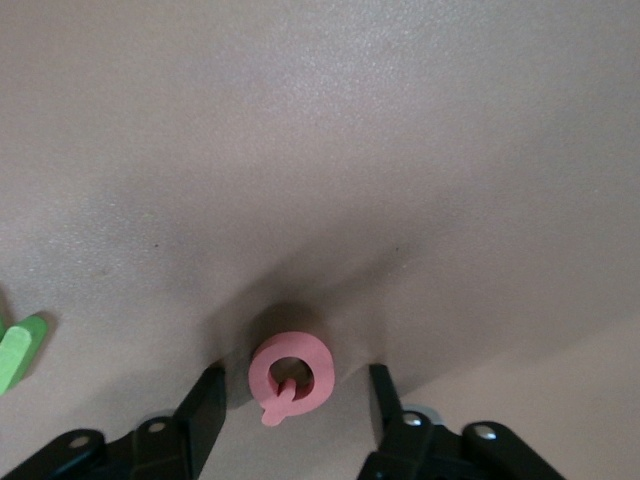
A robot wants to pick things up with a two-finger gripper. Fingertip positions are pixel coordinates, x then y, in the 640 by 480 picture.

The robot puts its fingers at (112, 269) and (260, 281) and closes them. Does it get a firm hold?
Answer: No

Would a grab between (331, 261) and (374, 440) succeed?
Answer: No

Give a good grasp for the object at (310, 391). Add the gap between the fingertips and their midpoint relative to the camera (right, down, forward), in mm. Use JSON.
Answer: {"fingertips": [[222, 368], [359, 374]], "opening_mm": 53, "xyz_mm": [-12, 51, 151]}

